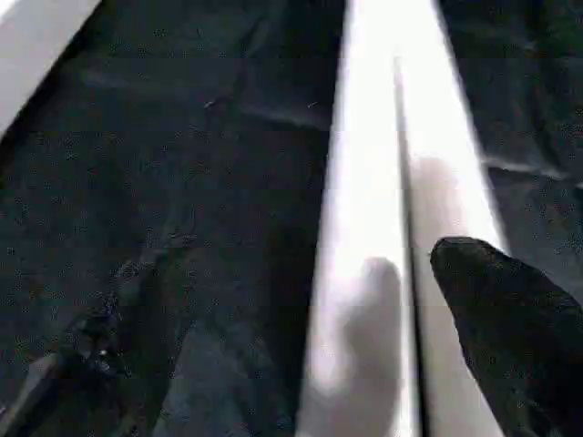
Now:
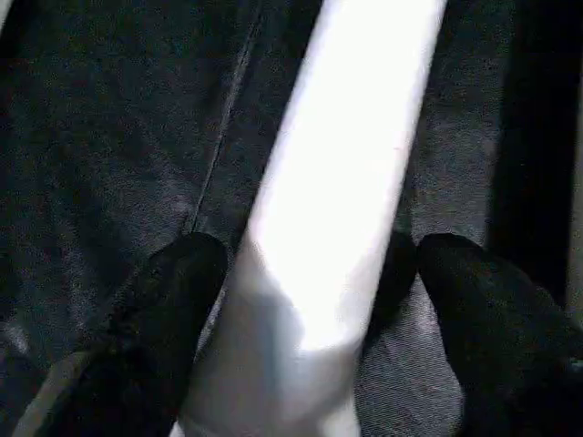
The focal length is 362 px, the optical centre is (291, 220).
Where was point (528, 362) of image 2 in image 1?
on the gripper
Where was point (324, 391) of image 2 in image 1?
out of view
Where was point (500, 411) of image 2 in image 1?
on the gripper
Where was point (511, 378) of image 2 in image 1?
on the gripper
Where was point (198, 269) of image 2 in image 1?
on the gripper
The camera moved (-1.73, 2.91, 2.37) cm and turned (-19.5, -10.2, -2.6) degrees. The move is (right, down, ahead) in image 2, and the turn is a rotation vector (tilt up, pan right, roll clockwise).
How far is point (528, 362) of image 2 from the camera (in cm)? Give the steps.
Match in image 1: it moves with the camera, so can't triangulate
Depth ≈ 6.1 cm
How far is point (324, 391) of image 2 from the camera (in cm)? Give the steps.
Match in image 1: out of view, so can't triangulate
Depth ≈ 7.3 cm
